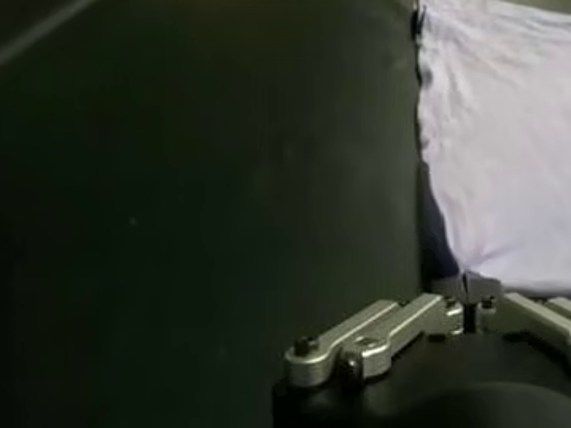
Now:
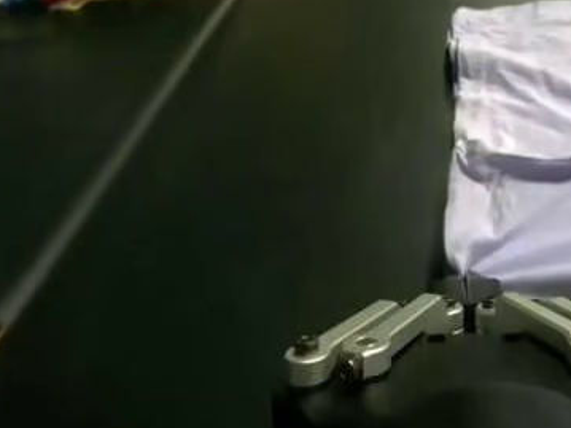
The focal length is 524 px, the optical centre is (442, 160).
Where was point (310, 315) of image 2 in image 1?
[101, 365]
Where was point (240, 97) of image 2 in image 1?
[116, 70]
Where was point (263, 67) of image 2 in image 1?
[155, 43]
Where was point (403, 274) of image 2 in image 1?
[240, 330]
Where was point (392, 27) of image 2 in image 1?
[316, 37]
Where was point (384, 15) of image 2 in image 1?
[312, 22]
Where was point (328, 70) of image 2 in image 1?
[230, 65]
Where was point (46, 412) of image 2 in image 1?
out of view
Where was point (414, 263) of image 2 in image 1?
[258, 318]
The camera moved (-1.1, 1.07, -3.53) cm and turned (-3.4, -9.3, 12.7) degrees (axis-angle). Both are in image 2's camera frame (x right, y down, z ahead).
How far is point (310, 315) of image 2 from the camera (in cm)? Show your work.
Same point in image 1: (101, 365)
Lens distortion: small
Without the rotation = (101, 365) rotated by (3.4, 9.3, -12.7) degrees = (260, 370)
Shift in y = 370 − 315 = 55 px
Pixels from centre = 370 − 160 = 210 px
Depth = (focal length × move down − pixels from centre × move ahead) ÷ shift = (524 × 1.07 − 210 × (-3.53)) ÷ 55 = (560.68 − (-741.3)) ÷ 55 = 1301.98 ÷ 55 = 23.7 cm
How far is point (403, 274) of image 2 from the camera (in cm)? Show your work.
Same point in image 1: (240, 330)
Lens distortion: small
Without the rotation = (240, 330) rotated by (3.4, 9.3, -12.7) degrees = (371, 319)
Shift in y = 319 − 274 = 45 px
Pixels from centre = 319 − 160 = 159 px
Depth = (focal length × move down − pixels from centre × move ahead) ÷ shift = (524 × 1.07 − 159 × (-3.53)) ÷ 45 = (560.68 − (-561.27)) ÷ 45 = 1121.95 ÷ 45 = 24.9 cm
